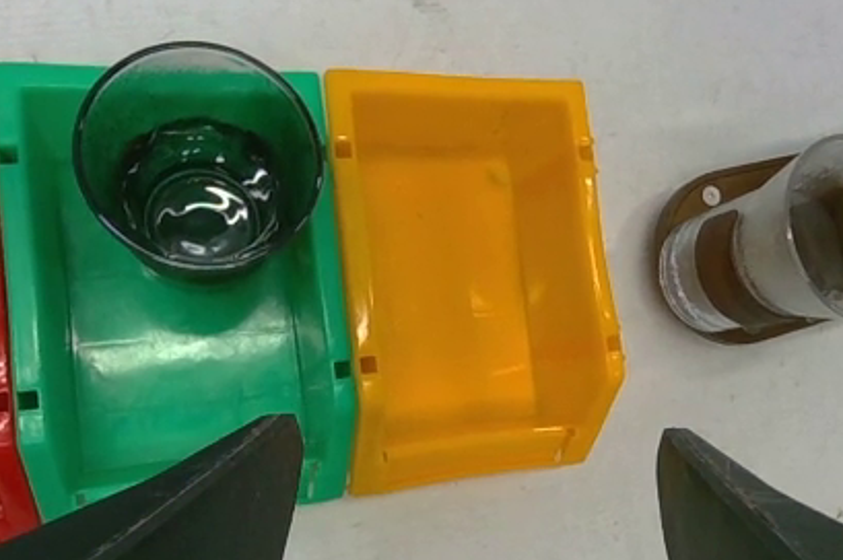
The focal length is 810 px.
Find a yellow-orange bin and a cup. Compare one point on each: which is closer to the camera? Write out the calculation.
Yellow-orange bin: pixel (487, 336), depth ~ 42.3 cm
Cup: pixel (198, 153), depth ~ 33.1 cm
Compare the depths: 33.1 < 42.3
Answer: cup
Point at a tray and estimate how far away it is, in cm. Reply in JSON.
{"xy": [143, 367], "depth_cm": 36.6}
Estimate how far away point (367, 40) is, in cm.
42.1
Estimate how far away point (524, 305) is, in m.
0.431
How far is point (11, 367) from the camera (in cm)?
28.2
